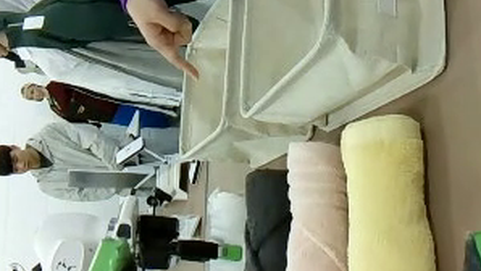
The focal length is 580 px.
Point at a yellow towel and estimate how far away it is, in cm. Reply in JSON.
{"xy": [393, 270], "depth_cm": 49.2}
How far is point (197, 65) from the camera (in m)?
1.05
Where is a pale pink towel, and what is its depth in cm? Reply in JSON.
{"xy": [317, 249], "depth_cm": 64.1}
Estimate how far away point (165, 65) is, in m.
2.23
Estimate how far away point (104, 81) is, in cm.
226.0
